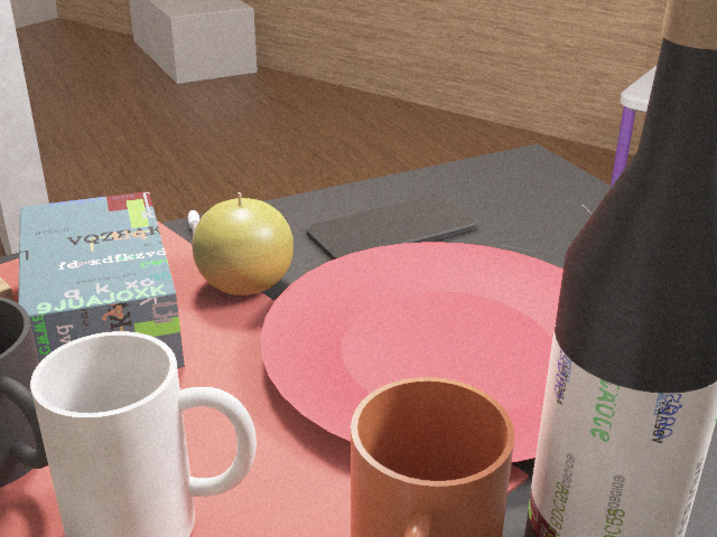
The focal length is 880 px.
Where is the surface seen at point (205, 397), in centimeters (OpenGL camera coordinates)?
(-7.6, -6.5, -44.1)

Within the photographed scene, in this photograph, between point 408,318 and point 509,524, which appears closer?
point 509,524

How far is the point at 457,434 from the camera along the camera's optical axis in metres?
0.44

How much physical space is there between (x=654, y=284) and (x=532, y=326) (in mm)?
315

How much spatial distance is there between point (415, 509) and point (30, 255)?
368 mm

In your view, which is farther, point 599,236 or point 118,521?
point 118,521

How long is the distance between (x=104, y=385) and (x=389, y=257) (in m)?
0.29

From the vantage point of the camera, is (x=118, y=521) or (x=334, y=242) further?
(x=334, y=242)

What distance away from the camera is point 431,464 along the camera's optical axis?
18.01 inches

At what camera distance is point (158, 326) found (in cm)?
58.7

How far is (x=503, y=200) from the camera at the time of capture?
84.3 cm

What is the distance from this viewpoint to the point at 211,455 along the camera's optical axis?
534 millimetres

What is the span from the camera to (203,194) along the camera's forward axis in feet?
8.34

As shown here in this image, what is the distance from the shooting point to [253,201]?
2.210 feet

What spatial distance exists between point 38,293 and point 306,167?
7.082ft

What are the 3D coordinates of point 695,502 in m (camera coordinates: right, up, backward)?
(0.195, -0.136, -0.505)

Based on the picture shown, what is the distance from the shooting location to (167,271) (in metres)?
0.60

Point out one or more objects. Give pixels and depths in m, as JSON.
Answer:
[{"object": "phone", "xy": [391, 226], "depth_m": 0.779}, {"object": "mug", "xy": [131, 444], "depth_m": 0.419}, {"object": "box", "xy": [95, 272], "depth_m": 0.600}]
